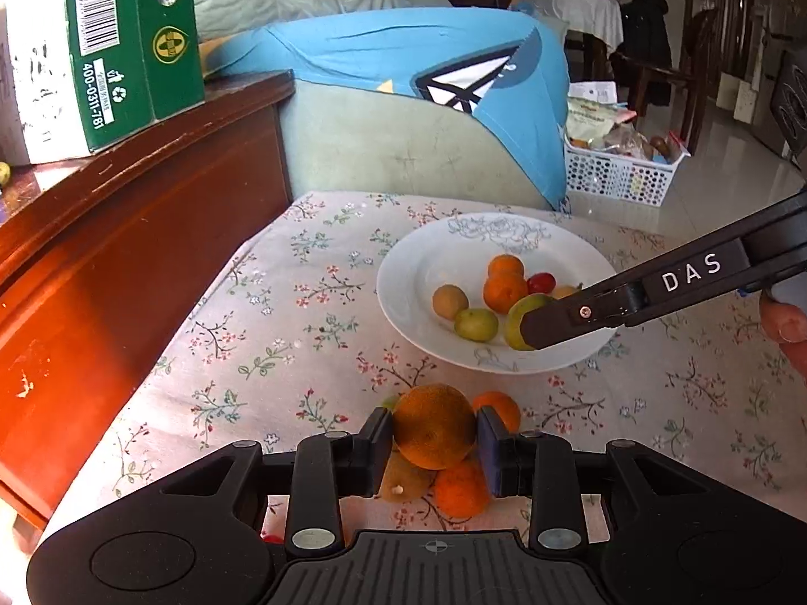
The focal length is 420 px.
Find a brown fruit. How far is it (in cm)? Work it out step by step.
Pixel: (435, 430)
Edge pixels: (430, 384), (438, 469)
Apparent size = sqrt((438 - 430)**2 + (469 - 384)**2) = 85 px
Actual size ~ 3.1 cm
Distance from the camera = focal length * actual size / apparent size = 420 * 3.1 / 85 = 15.3 cm
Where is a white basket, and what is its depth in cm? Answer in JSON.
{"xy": [604, 174], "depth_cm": 119.8}
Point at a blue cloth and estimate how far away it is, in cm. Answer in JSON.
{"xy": [491, 65], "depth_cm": 35.5}
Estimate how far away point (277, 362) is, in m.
0.293
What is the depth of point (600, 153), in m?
1.141
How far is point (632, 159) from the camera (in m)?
1.124
